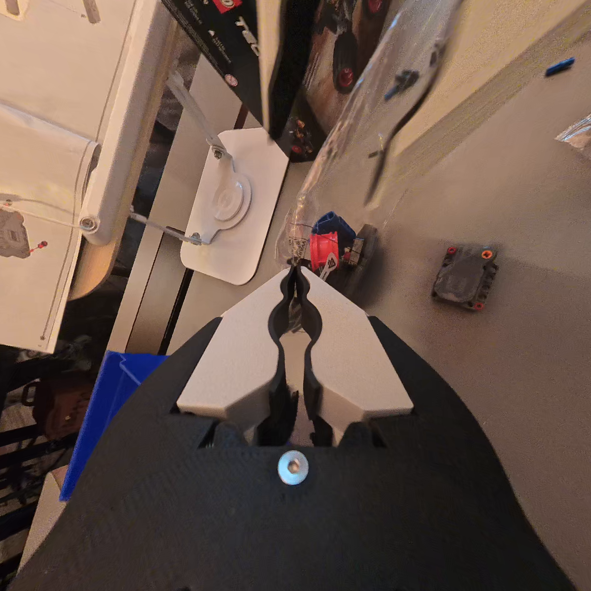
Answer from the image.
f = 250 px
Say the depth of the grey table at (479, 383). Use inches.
Approx. 8 inches.

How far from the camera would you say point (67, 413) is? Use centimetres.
Approx. 167 centimetres.

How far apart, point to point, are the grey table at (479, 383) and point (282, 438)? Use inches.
Approx. 8 inches.

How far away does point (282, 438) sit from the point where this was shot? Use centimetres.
Approx. 28 centimetres.

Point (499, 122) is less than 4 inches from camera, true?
Nope.

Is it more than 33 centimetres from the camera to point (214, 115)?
Yep.

